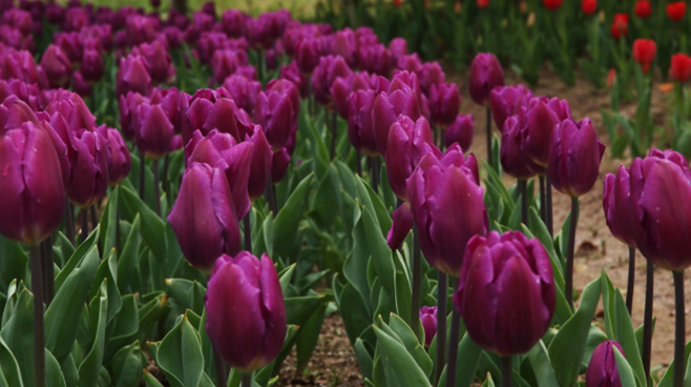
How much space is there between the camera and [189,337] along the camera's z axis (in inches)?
61.5

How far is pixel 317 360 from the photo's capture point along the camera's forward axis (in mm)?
2729

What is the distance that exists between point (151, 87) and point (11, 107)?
6.11 ft

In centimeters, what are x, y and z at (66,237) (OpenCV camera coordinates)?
(-78, 12, 231)

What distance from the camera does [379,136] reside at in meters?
1.98

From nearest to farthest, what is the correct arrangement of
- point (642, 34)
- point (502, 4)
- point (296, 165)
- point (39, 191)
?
point (39, 191) → point (296, 165) → point (642, 34) → point (502, 4)

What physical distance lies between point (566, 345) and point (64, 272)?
1.11 metres

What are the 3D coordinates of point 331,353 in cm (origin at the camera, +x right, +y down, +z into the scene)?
(-5, 54, 278)

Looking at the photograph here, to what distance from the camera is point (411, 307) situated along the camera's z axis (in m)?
1.98

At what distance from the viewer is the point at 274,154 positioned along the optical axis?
2341mm

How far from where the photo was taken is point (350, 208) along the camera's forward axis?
2.62 m

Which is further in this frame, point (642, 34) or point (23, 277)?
point (642, 34)

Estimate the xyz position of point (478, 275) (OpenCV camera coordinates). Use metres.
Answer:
(0.17, 0.11, 1.08)

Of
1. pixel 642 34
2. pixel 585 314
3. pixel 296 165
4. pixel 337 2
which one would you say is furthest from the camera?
pixel 337 2

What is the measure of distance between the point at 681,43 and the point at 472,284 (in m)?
5.69

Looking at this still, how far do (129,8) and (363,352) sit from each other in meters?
5.11

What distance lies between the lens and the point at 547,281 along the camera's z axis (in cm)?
110

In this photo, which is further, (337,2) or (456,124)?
(337,2)

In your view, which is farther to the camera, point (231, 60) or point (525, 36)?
point (525, 36)

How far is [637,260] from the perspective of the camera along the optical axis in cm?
377

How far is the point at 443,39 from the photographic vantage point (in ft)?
24.7

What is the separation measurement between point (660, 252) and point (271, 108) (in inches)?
48.1

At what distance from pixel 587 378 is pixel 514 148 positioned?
0.74 metres
